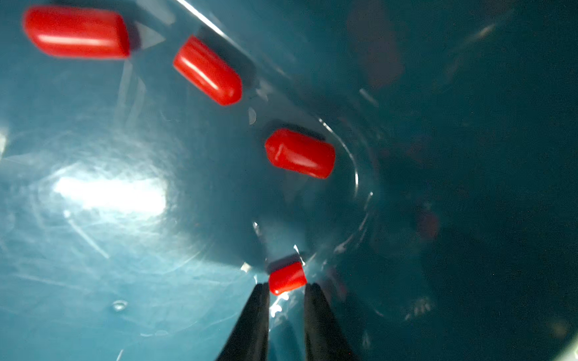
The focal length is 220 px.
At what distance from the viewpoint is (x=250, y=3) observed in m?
0.061

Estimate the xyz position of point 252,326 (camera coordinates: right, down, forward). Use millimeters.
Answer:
(-12, 44, 74)

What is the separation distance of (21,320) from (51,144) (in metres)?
0.069

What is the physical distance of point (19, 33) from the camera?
0.051 meters

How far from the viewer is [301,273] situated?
0.107 m

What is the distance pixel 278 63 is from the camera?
7.0 cm

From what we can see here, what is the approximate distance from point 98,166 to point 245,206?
4.8cm

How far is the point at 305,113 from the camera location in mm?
80

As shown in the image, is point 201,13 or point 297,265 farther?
point 297,265

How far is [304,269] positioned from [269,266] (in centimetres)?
1.8

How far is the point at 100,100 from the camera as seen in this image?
0.199ft

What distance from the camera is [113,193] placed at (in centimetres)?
7.2

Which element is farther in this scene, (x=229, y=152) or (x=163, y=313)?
(x=163, y=313)

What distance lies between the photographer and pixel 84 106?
60 mm

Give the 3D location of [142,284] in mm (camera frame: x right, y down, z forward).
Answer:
(-59, 39, 90)

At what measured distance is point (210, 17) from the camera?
60 mm

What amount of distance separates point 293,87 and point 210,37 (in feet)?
0.094

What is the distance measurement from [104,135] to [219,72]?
39 mm

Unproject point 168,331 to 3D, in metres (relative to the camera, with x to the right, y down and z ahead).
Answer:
(-0.056, 0.065, 0.105)

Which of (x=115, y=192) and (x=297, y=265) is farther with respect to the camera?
(x=297, y=265)

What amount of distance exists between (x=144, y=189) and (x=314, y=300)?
0.232 ft
